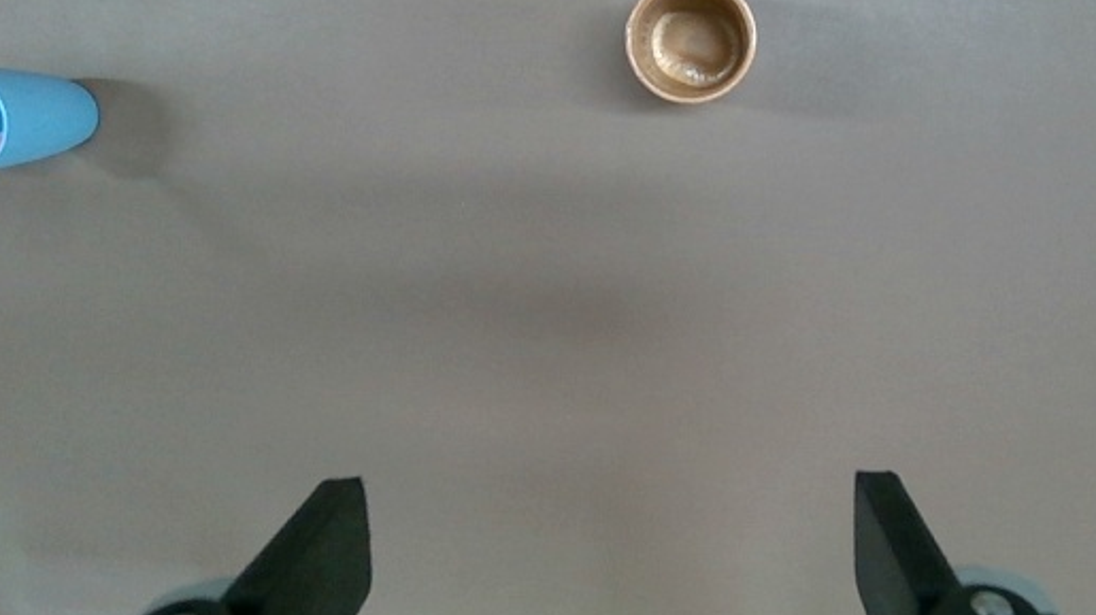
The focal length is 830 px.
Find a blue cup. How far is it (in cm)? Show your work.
Position in the image: (35, 115)
Edges: (39, 75), (39, 158)
Size in pixels = 158 - 75 = 83 px
Physical size ≈ 6.4 cm
Depth = focal length · physical size / size in pixels = 830 · 6.4 / 83 = 64.0 cm
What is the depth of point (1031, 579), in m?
0.684
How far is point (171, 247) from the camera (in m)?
0.696
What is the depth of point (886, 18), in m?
0.621
